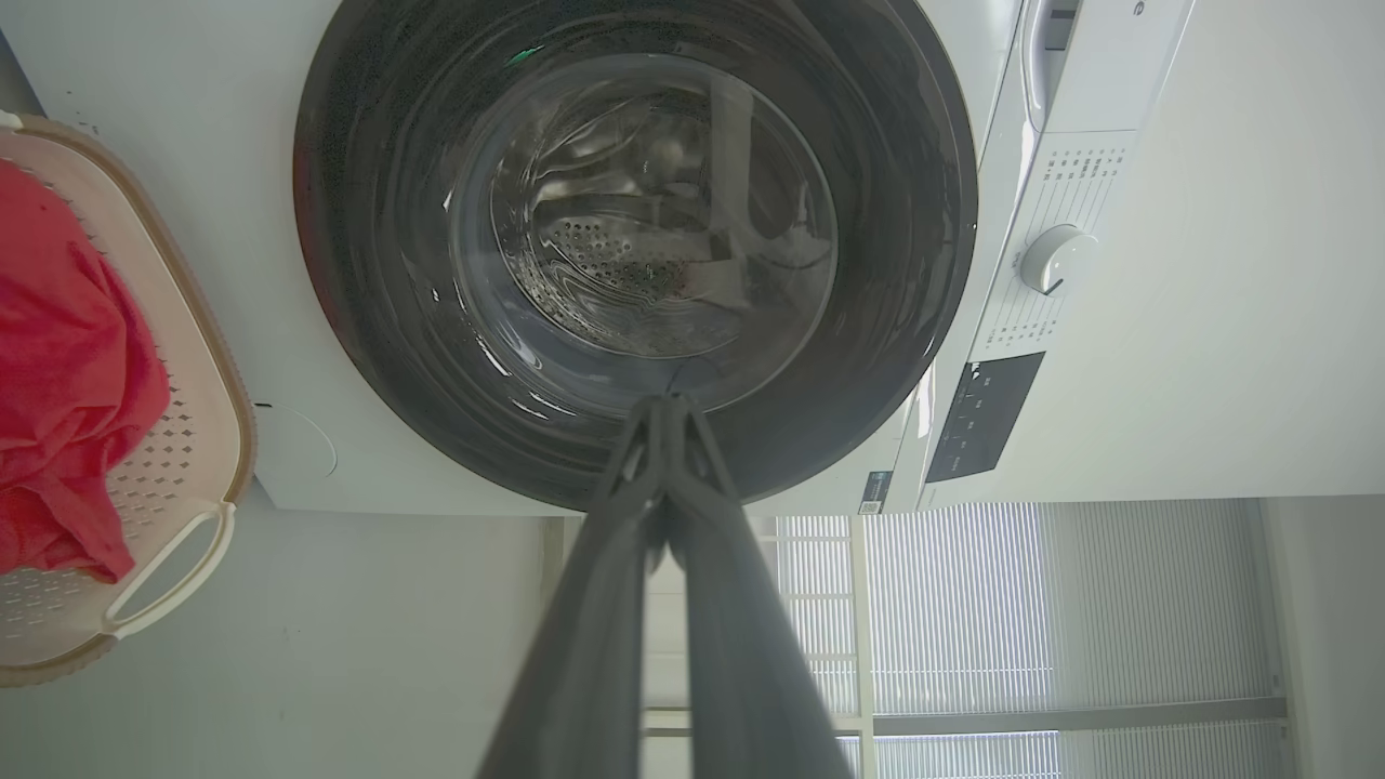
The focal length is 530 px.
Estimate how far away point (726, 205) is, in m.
0.44
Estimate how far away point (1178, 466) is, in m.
0.64
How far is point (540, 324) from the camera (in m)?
0.50
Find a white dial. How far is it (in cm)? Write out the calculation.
Pixel: (1060, 255)
Edge pixels: (1038, 291), (1077, 228)
Size in pixels = sqrt((1077 - 1038)**2 + (291 - 228)**2) = 74 px
True size ~ 5.7 cm
Depth = focal length * true size / size in pixels = 530 * 5.7 / 74 = 40.8 cm
